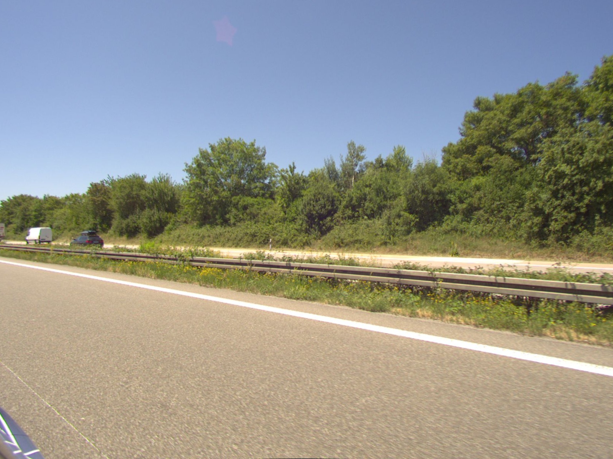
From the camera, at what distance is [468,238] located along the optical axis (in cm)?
2875

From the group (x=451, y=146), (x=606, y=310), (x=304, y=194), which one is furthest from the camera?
(x=304, y=194)

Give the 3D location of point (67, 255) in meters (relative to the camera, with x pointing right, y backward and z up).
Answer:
(-13.10, -20.83, -1.38)

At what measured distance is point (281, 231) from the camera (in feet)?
137

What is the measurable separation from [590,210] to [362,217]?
17.8 metres

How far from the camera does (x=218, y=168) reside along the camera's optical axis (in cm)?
5154

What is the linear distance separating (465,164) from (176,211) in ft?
148

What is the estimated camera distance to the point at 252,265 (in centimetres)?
1119

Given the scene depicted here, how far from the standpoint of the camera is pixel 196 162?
5127cm

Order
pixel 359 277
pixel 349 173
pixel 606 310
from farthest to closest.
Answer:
pixel 349 173 > pixel 359 277 > pixel 606 310

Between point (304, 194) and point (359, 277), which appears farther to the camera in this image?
point (304, 194)

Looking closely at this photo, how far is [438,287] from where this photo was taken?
7626 mm

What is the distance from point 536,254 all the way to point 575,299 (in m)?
21.5

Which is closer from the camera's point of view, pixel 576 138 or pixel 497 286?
pixel 497 286

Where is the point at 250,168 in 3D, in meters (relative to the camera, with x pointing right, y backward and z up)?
(-8.52, -57.62, 9.00)

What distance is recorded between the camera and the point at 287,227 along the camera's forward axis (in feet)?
132

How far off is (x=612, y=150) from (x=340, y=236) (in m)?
20.6

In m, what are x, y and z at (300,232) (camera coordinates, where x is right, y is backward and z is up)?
(-0.63, -39.92, -0.35)

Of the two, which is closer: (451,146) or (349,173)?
(451,146)

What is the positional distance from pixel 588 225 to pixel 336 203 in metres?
20.9

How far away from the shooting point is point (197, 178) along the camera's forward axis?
5291 centimetres

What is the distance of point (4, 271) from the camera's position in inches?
620

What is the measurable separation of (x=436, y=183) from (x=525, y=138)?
8.16m
